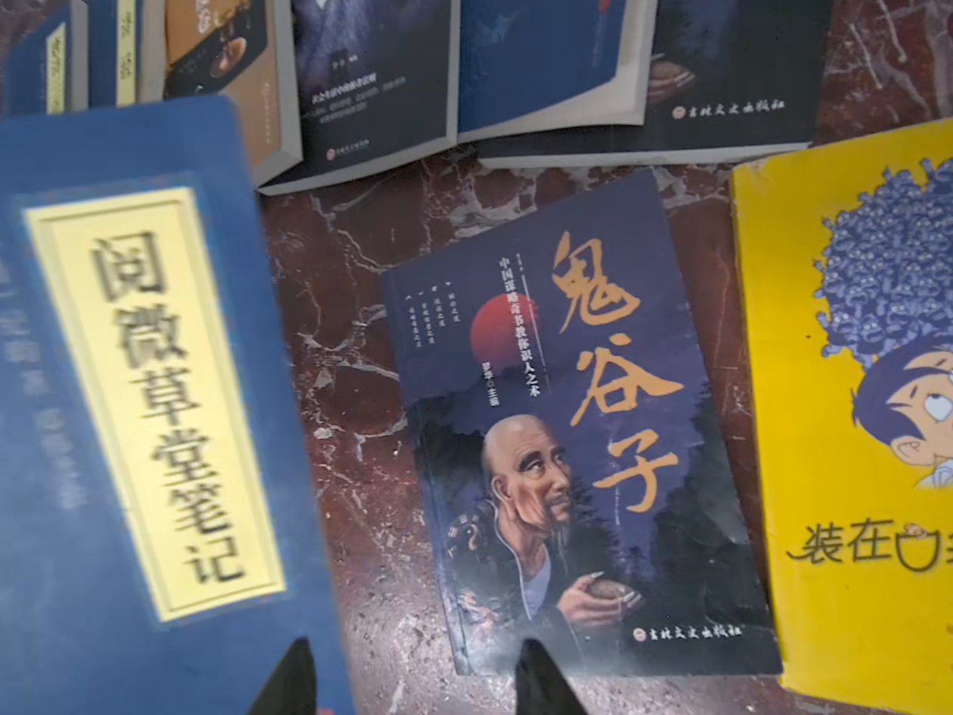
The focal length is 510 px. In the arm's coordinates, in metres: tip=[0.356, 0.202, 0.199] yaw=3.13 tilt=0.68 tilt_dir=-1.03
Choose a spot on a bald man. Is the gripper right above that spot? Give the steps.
Bald man: pixel (526, 488)
Going straight down, the gripper lands at: (550, 519)
Offset right in the picture ≈ -0.011 m
Offset up in the picture ≈ 0.014 m
Picture right, in the arm's axes = (cos(yaw), sin(yaw)) = (cos(3.13), sin(3.13)) = (-1.000, 0.012)
Picture up, in the arm's axes = (-sin(yaw), cos(yaw)) = (-0.012, -1.000)
Move = offset right · picture right + offset up · picture up = -0.011 · (-1.000, 0.012) + 0.014 · (-0.012, -1.000) = (0.011, -0.014) m
New position = tip + move = (0.356, 0.202) + (0.011, -0.014) = (0.367, 0.188) m
Distance to move = √(0.011² + (-0.014)²) = 0.018 m
Lined up (within 0.02 m)? 0.018 < 0.02, so yes
